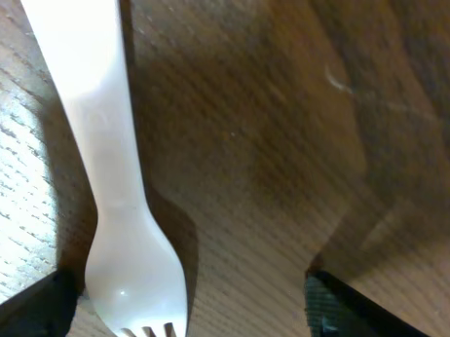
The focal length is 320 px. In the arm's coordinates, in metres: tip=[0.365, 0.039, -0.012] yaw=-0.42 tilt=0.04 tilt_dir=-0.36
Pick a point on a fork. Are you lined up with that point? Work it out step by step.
Fork: at (134, 269)
Where the gripper would land: (182, 287)
Offset right in the image ~ -0.012 m
Offset up in the image ~ 0.015 m
Image right, in the arm's axes = (cos(yaw), sin(yaw)) = (cos(-0.42), sin(-0.42)) = (0.913, -0.408)
Image up, in the arm's axes = (-sin(yaw), cos(yaw)) = (0.408, 0.913)
Move = offset right * image right + offset up * image up = -0.012 * (0.913, -0.408) + 0.015 * (0.408, 0.913) = (-0.005, 0.019) m
Target = tip + move = (0.365, 0.039) + (-0.005, 0.019) = (0.360, 0.058) m
Distance to move = sqrt((-0.005)**2 + 0.019**2) = 0.01965 m
Lined up (within 0.02 m)? 0.01965 < 0.02, so yes
